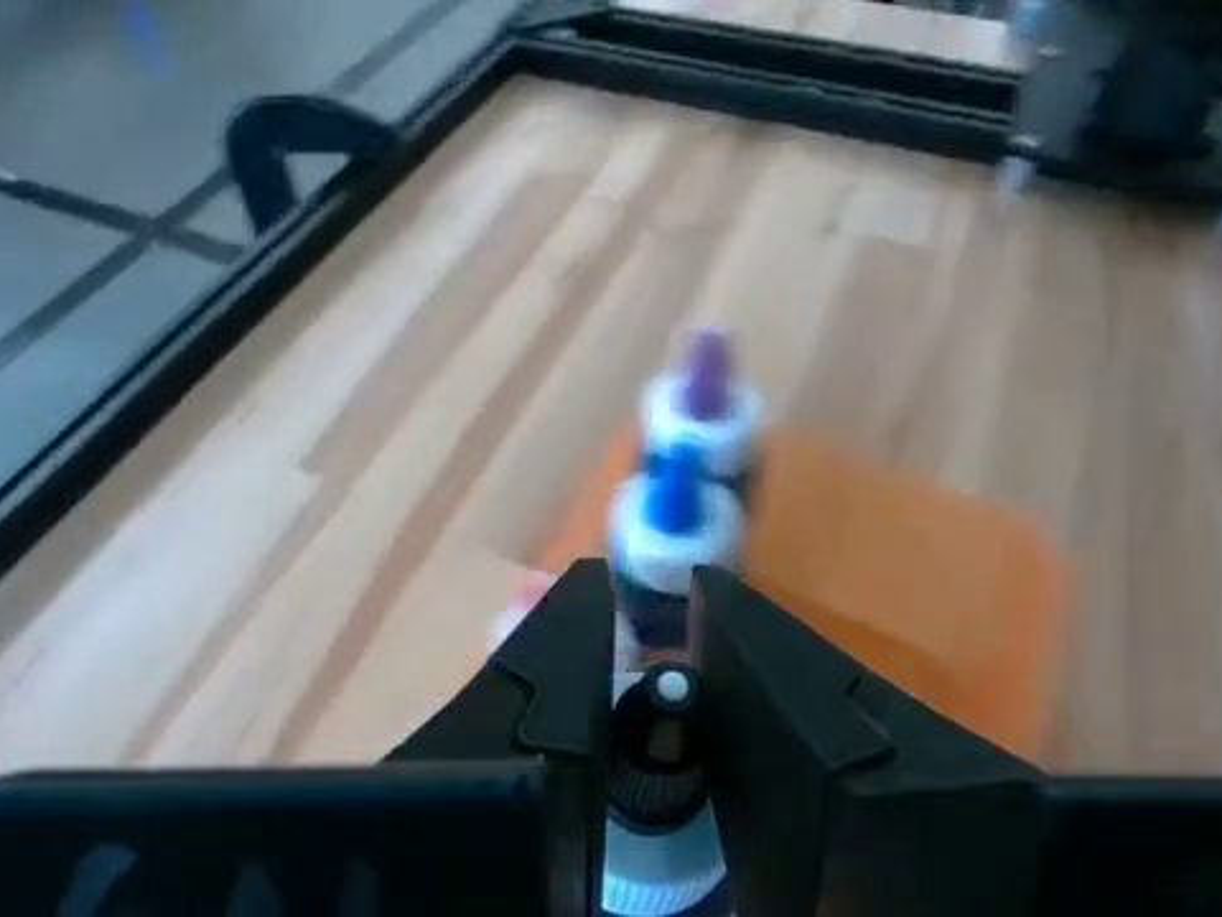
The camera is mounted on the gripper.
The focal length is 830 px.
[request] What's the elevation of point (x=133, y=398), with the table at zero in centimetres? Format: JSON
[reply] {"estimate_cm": 1.6}
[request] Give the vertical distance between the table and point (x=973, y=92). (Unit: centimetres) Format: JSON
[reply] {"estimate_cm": 1.6}
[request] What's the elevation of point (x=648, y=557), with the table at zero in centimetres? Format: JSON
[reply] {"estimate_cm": 10.1}
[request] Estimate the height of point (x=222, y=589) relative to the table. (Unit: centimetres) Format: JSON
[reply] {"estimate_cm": 0.0}
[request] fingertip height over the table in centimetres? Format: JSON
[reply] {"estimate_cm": 15.9}
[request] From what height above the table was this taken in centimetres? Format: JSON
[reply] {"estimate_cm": 25.6}
